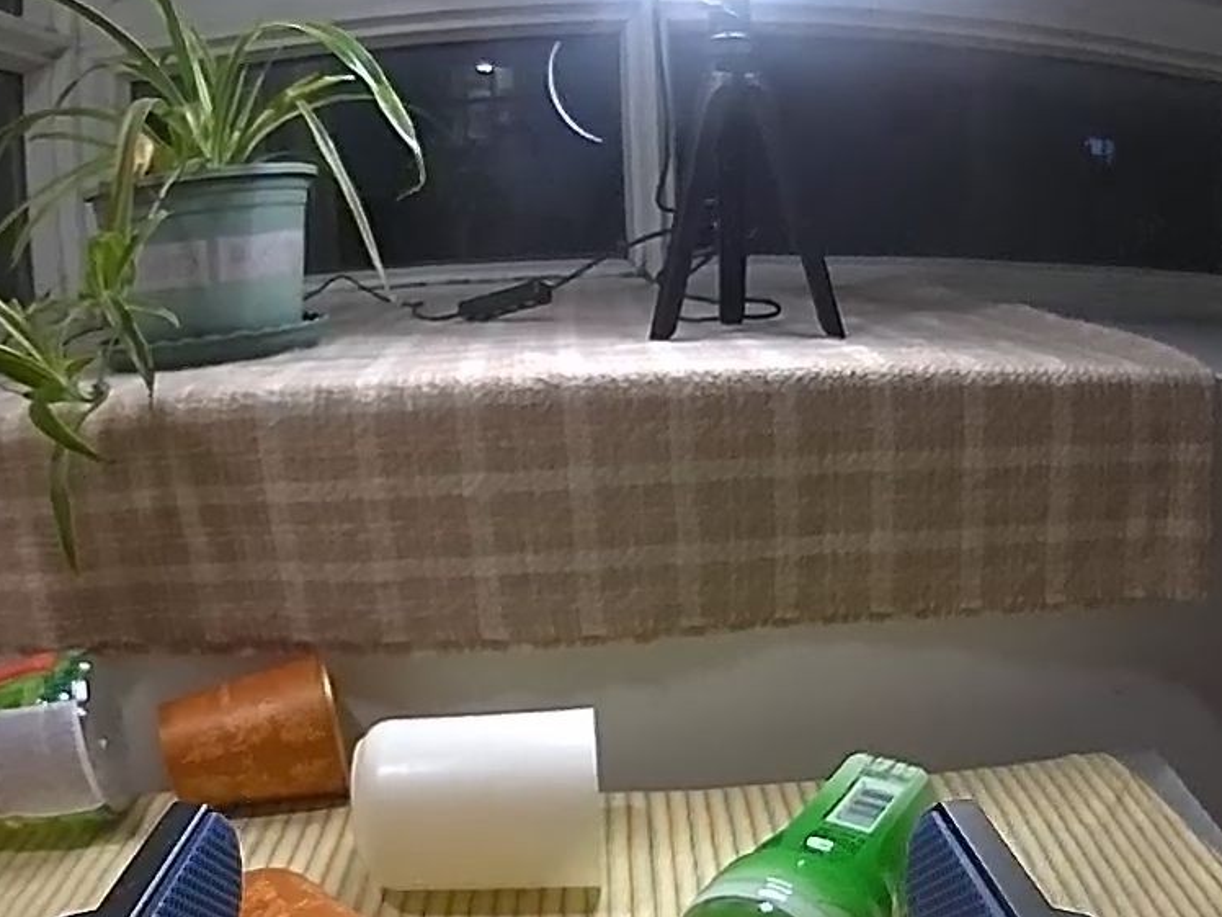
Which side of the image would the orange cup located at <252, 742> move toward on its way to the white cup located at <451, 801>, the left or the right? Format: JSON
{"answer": "right"}
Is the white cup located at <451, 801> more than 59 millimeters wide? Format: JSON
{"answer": true}
